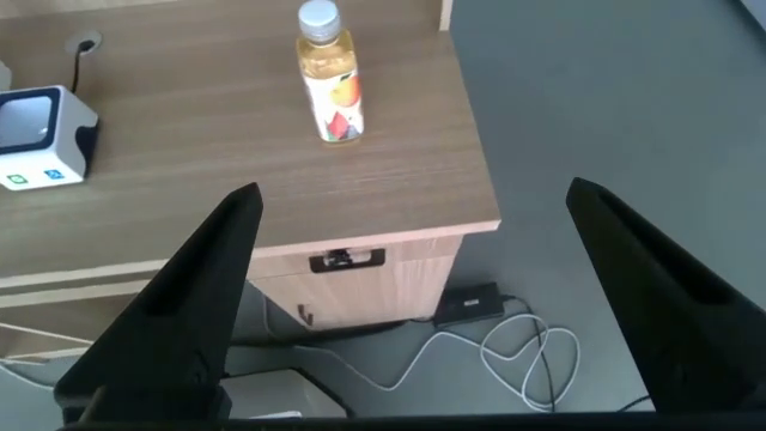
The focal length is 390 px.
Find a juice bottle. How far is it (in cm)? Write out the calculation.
Location: (328, 73)
Endpoints: (302, 75), (356, 65)
Size in the image = √((356 - 302)² + (75 - 65)²) = 55 px
True size ≈ 5.9 cm
Distance from the camera = focal length · true size / size in the image = 390 · 5.9 / 55 = 41.8 cm
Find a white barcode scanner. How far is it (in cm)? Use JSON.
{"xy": [35, 137], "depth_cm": 46.9}
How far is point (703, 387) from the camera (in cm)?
7.2
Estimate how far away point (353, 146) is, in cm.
51.8
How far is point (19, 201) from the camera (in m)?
0.488
